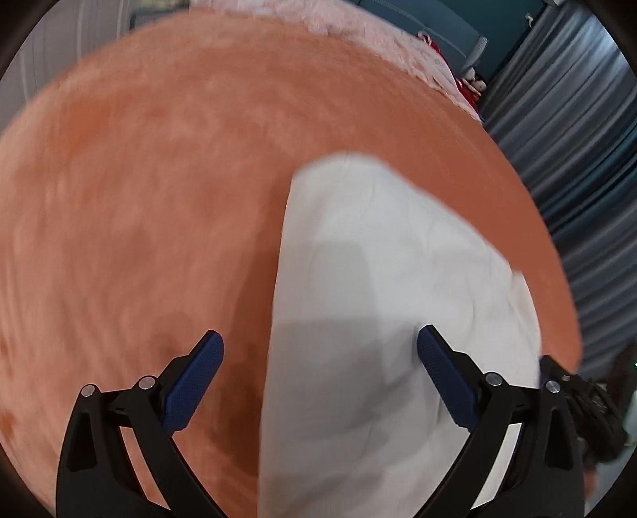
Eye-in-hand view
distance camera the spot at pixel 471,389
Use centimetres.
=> Its depth is about 6.6cm.
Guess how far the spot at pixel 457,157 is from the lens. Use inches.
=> Somewhere near 19.1in.
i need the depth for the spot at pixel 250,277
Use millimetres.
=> Roughly 179mm from the viewpoint.
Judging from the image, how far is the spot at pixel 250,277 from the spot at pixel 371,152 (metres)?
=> The distance is about 0.253m.
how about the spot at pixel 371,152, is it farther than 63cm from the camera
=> no
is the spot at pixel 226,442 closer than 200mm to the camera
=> yes
